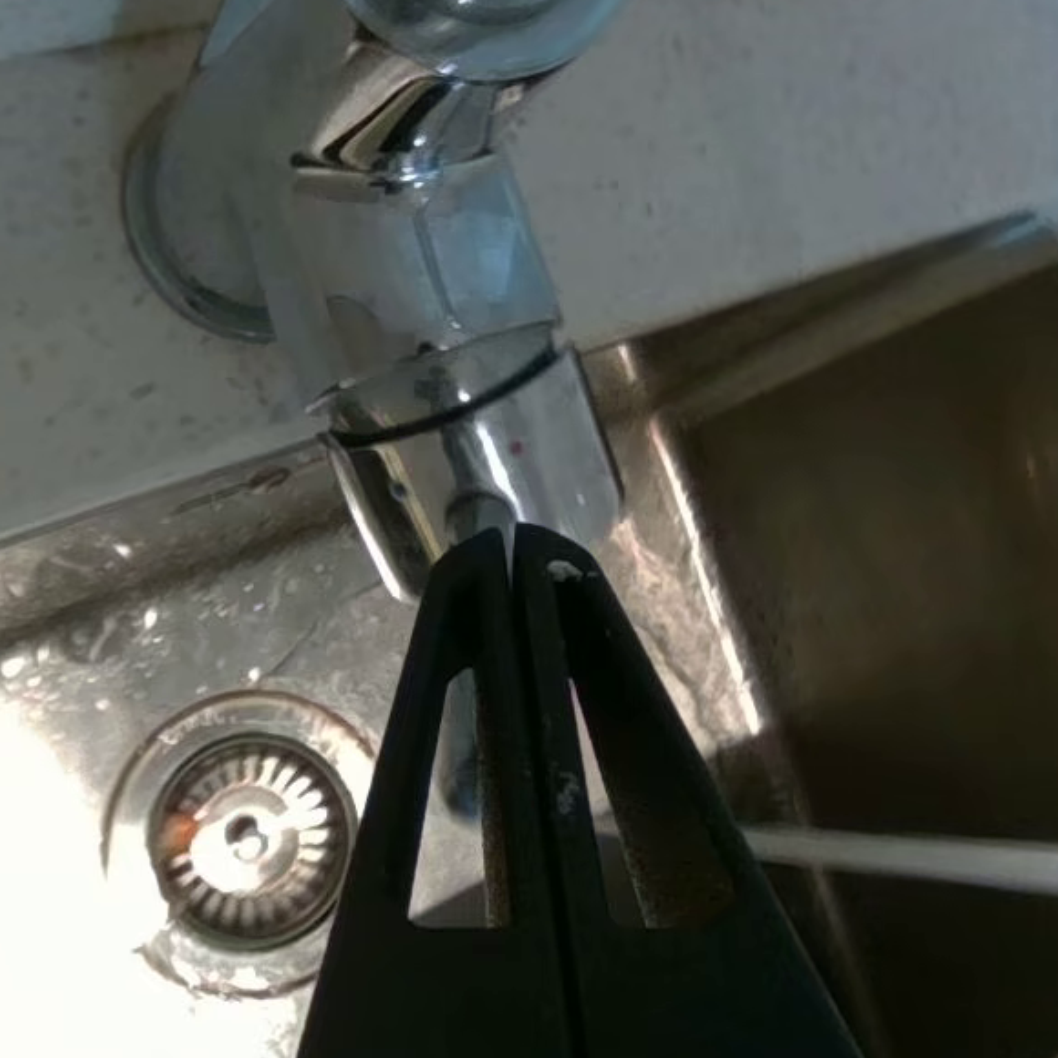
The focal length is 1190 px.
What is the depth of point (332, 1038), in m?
0.079
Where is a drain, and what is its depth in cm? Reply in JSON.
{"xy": [232, 821], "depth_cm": 46.5}
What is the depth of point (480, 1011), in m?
0.080
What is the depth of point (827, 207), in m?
0.294
